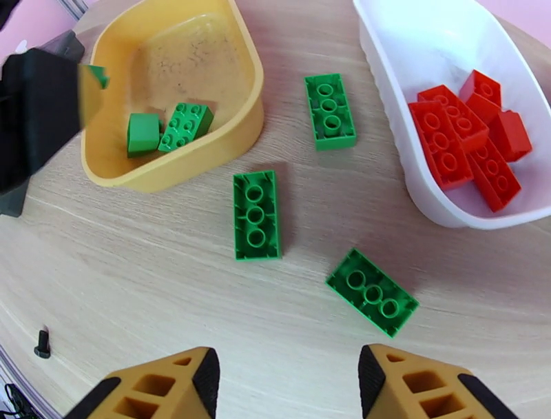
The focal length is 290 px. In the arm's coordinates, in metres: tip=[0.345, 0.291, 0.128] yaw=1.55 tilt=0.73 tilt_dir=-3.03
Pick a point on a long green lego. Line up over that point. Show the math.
Long green lego: pixel (257, 215)
Where the gripper would land: (305, 322)
Error right in the picture ~ -0.034 m
Error up in the picture ~ 0.078 m
Picture right, in the arm's axes = (cos(yaw), sin(yaw)) = (cos(1.55), sin(1.55)) = (0.021, 1.000)
Picture up, in the arm's axes = (-sin(yaw), cos(yaw)) = (-1.000, 0.021)
Move = error right * picture right + error up * picture up = -0.034 * (0.021, 1.000) + 0.078 * (-1.000, 0.021) = (-0.079, -0.032) m
Goal = tip + move = (0.345, 0.291) + (-0.079, -0.032) = (0.266, 0.259) m
Length of the move = sqrt((-0.079)**2 + (-0.032)**2) = 0.085 m
Lined up to begin with (within 0.02 m)? 0.085 >= 0.02, so no
